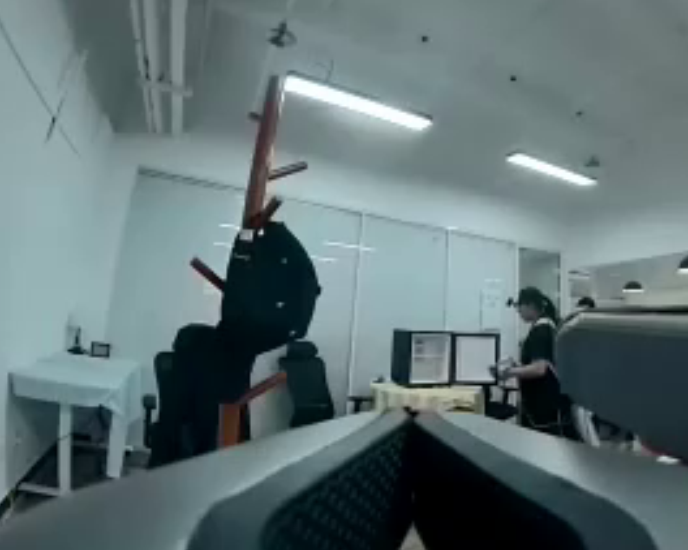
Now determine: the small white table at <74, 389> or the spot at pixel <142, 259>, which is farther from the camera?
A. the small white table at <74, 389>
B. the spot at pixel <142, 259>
B
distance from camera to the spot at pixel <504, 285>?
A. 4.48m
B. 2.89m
A
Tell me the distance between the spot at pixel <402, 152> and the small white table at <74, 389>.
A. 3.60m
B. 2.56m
A
